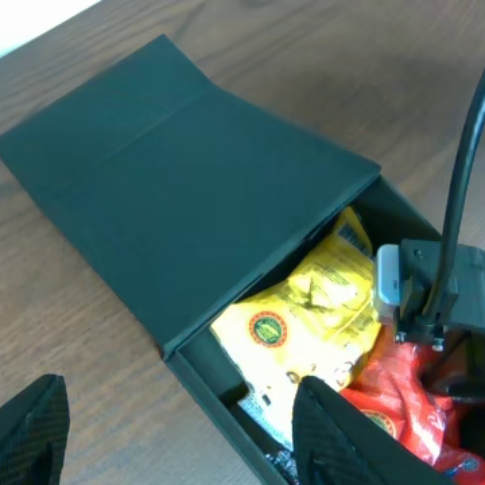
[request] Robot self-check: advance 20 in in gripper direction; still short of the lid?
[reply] No
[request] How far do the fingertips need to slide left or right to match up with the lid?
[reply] 0.2 in to the right
